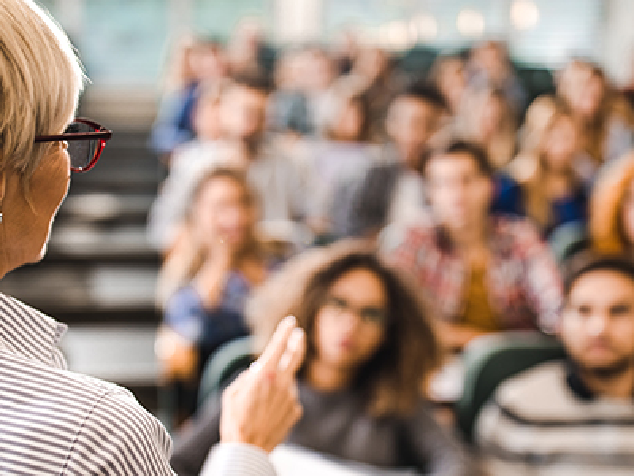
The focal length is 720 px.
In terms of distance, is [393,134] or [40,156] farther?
[393,134]

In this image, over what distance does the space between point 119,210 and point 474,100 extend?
2.17m

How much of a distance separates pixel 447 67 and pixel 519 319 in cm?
333

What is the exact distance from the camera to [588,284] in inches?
67.7

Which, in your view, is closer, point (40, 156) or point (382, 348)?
point (40, 156)

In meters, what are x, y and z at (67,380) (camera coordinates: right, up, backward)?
(-0.17, -0.10, -0.48)

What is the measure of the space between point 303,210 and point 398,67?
3.71 metres

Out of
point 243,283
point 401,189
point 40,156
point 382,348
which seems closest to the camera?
point 40,156

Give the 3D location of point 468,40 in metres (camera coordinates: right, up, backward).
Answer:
(1.64, 2.15, -7.96)

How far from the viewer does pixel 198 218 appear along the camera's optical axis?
2.19m

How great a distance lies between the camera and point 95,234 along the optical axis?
3754 millimetres

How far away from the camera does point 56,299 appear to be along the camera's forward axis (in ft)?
9.79

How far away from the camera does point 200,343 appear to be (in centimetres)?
199

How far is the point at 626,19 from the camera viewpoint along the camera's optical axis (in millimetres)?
6969

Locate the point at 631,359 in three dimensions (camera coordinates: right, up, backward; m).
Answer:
(0.71, -0.27, -1.67)

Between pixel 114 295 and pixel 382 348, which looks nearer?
pixel 382 348

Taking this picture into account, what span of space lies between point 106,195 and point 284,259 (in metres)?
2.19

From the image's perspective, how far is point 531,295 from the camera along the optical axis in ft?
7.65

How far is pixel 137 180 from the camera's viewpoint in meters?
4.34

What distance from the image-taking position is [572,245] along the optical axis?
102 inches

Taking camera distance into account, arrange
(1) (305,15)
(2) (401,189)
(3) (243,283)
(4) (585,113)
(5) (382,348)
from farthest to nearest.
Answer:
(1) (305,15), (4) (585,113), (2) (401,189), (3) (243,283), (5) (382,348)

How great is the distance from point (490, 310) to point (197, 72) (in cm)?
311

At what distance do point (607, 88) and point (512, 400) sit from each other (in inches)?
120
